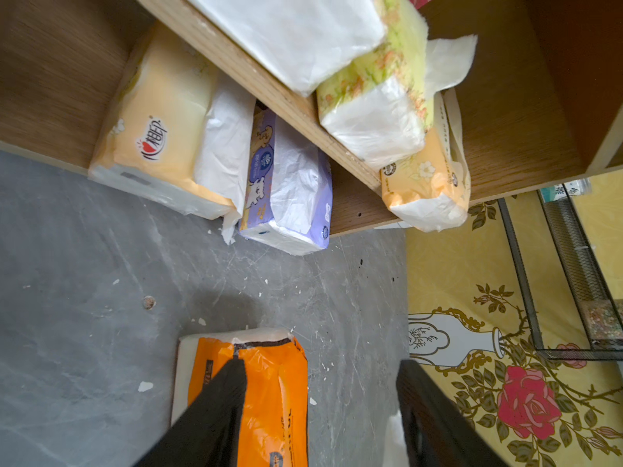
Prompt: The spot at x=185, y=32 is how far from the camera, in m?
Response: 0.095 m

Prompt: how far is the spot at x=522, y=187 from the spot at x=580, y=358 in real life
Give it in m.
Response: 0.544 m

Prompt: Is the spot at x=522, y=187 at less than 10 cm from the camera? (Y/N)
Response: N

